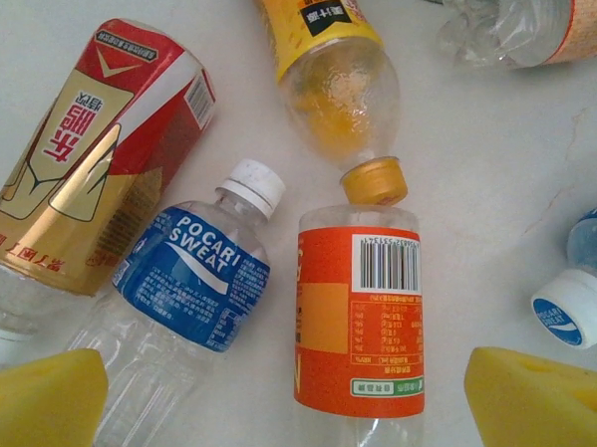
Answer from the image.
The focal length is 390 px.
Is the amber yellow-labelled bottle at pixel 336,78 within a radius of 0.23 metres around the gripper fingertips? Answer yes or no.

yes

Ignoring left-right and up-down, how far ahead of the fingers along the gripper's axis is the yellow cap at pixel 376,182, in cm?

The yellow cap at pixel 376,182: 11.2 centimetres.

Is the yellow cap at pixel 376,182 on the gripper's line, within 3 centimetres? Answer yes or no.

no

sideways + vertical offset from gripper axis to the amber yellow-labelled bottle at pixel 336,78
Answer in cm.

Go 2.6 centimetres right and 5.2 centimetres up.

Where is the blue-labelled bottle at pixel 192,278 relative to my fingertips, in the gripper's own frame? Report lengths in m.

You'd move 0.038 metres left, 0.021 metres down and 0.070 metres forward.

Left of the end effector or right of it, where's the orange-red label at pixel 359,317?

Right, no doubt.

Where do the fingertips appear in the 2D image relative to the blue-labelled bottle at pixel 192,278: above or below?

The fingertips appear below the blue-labelled bottle at pixel 192,278 in the 2D image.

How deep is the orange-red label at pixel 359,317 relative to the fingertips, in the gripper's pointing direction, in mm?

The orange-red label at pixel 359,317: 57 millimetres.

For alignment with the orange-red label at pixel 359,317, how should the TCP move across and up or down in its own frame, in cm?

In the tool frame, pointing the fingers straight at the orange-red label at pixel 359,317 calls for a shift of 3.1 centimetres right and 3.1 centimetres down.

